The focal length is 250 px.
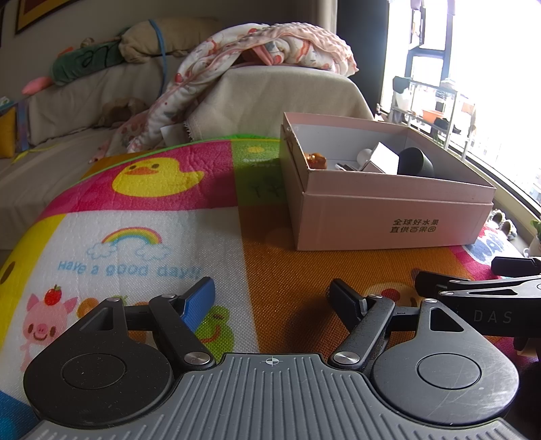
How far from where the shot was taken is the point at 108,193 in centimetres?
25.4

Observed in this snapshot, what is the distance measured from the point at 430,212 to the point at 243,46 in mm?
419

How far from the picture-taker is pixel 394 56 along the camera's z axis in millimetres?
2607

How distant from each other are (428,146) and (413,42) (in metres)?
3.02

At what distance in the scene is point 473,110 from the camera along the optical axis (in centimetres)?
145.3

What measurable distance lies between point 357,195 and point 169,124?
0.44 m

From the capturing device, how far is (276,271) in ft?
0.59

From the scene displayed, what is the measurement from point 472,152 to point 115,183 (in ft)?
8.37

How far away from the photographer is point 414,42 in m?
2.01

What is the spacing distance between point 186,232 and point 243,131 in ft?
0.97

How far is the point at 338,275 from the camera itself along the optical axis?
0.589 feet

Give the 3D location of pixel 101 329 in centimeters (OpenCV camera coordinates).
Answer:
(-6.4, 4.0, 7.3)

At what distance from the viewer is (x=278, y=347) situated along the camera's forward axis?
13.1cm

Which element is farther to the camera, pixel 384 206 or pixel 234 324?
pixel 384 206

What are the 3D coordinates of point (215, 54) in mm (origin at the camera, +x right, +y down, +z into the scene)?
(-122, -369, 454)

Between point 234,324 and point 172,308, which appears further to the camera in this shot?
point 234,324

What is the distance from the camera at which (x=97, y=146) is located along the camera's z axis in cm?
63.0

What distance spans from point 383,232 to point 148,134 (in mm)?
468

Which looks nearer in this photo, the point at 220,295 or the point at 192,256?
the point at 220,295

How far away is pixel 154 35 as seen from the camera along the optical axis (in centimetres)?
73.7

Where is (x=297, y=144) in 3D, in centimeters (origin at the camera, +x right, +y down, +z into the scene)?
(2.3, -6.7, 20.6)

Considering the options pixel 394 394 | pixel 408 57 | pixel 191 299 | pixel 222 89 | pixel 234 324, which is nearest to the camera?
pixel 394 394

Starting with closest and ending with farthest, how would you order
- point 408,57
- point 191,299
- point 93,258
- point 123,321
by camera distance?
1. point 123,321
2. point 191,299
3. point 93,258
4. point 408,57
